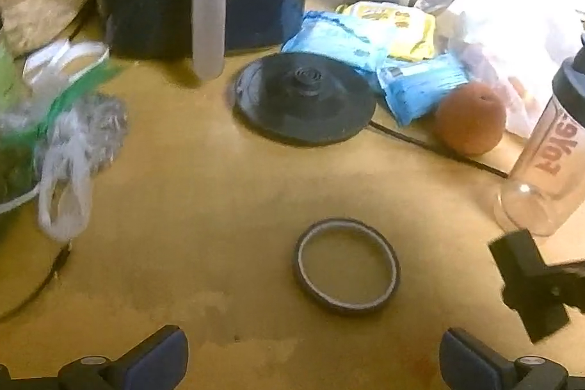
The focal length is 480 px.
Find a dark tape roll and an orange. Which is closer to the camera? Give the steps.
Dark tape roll: at (349, 266), depth ≈ 39.5 cm
Orange: at (469, 119), depth ≈ 46.8 cm
Compare the depths: 39.5 < 46.8
Closer to the camera: dark tape roll
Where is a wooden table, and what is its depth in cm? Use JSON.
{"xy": [216, 209], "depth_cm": 41.0}
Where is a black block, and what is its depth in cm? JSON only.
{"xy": [530, 285], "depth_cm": 24.6}
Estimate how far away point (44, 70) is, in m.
0.459
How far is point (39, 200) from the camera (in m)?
0.354
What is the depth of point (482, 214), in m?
0.457
